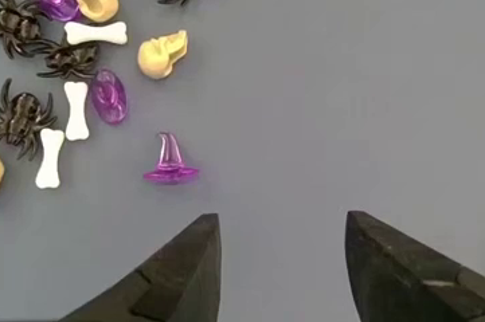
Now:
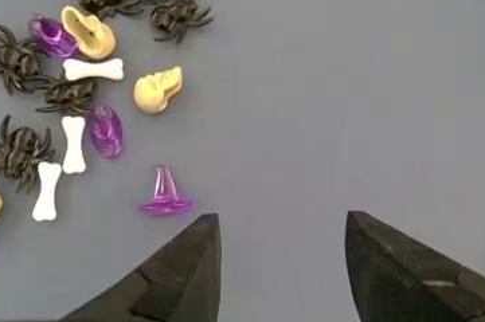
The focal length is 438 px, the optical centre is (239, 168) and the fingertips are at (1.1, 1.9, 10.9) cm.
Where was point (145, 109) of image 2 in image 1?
[149, 74]
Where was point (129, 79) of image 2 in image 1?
[133, 43]
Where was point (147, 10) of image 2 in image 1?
out of view
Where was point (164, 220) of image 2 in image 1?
[170, 189]
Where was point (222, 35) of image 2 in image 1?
out of view
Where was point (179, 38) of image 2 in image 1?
[184, 0]
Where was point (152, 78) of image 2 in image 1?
[156, 42]
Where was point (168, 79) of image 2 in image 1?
[173, 43]
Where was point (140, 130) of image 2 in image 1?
[144, 96]
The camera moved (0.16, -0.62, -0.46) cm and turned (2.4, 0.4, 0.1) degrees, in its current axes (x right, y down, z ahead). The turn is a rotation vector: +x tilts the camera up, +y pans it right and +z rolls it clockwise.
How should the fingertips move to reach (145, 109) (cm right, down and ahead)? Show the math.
Same point in image 1: (149, 74)
Lens distortion: small
Corrected for the turn = (149, 74) rotated by (-2.4, -0.4, -0.1) degrees = (146, 93)
Parallax in y = 93 − 109 = -16 px
Pixels from centre = 93 − 168 = -75 px
Depth = (focal length × move down − pixels from centre × move ahead) ÷ parallax = (438 × (-0.62) − (-75) × (-0.46)) ÷ (-16) = (-271.56 − 34.5) ÷ (-16) = -306.06 ÷ (-16) = 19.1 cm
Right of the camera = (x − centre x) × depth ÷ focal length = (145 − 239) × 19.1 ÷ 438 = -4.1 cm
Down from the camera = (y − centre y) × depth ÷ focal length = (109 − 168) × 19.1 ÷ 438 = -2.6 cm
From the fingertips = (right, down, depth) − fingertips = (-4.1, -2.6, 19.1) − (1.1, 1.9, 10.9) = (-5.2, -4.5, 8.2) cm
Between the fingers? no
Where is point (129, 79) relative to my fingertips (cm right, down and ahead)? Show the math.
Same point in image 1: (133, 43)
Lens distortion: small
Corrected for the turn = (133, 43) rotated by (-2.4, -0.4, -0.1) degrees = (131, 63)
Parallax in y = 63 − 79 = -16 px
Pixels from centre = 63 − 168 = -105 px
Depth = (focal length × move down − pixels from centre × move ahead) ÷ parallax = (438 × (-0.62) − (-105) × (-0.46)) ÷ (-16) = (-271.56 − 48.3) ÷ (-16) = -319.86 ÷ (-16) = 20.0 cm
Right of the camera = (x − centre x) × depth ÷ focal length = (129 − 239) × 20.0 ÷ 438 = -5.0 cm
Down from the camera = (y − centre y) × depth ÷ focal length = (79 − 168) × 20.0 ÷ 438 = -4.1 cm
From the fingertips = (right, down, depth) − fingertips = (-5.0, -4.1, 20.0) − (1.1, 1.9, 10.9) = (-6.1, -6.0, 9.1) cm
Between the fingers? no
